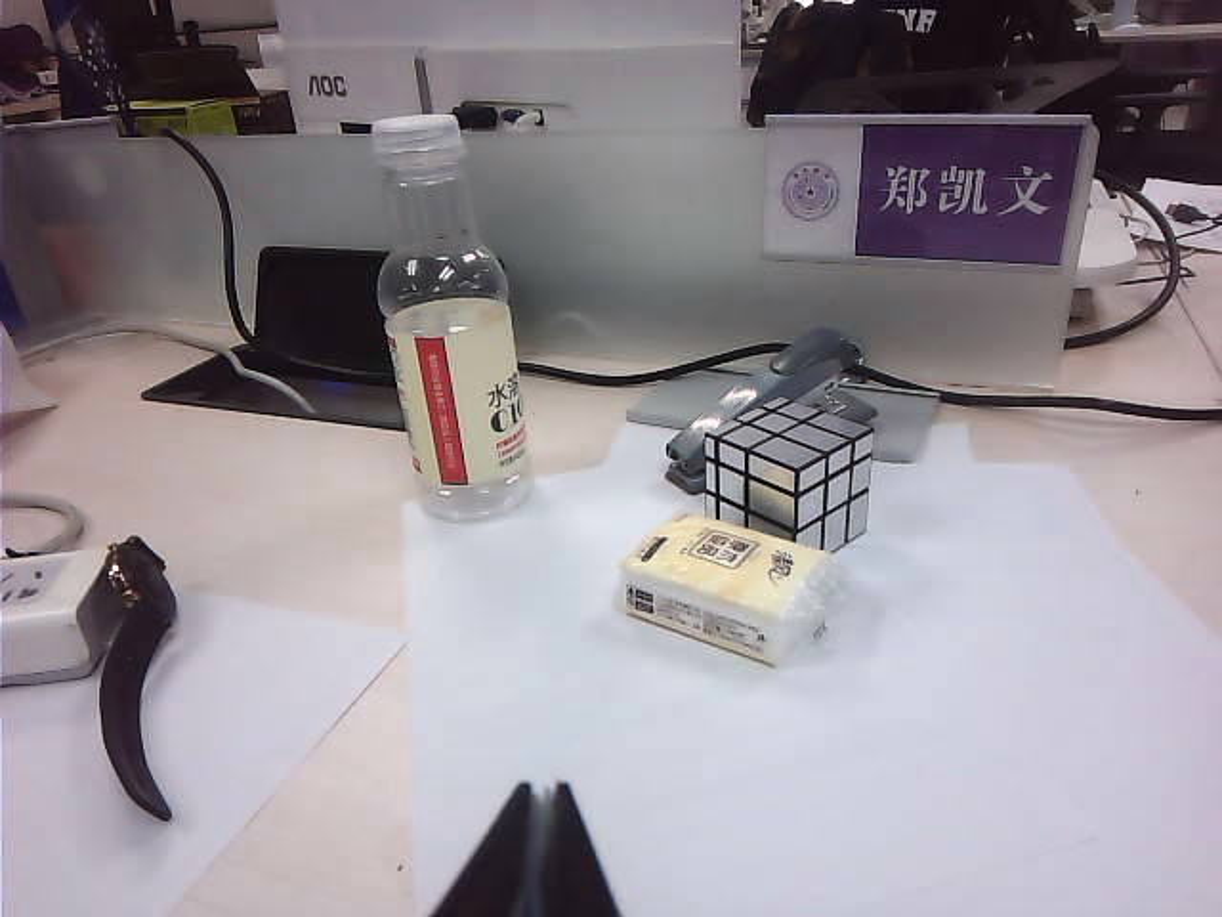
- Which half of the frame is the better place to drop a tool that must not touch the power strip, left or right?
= right
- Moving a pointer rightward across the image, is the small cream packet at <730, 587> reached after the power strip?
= yes
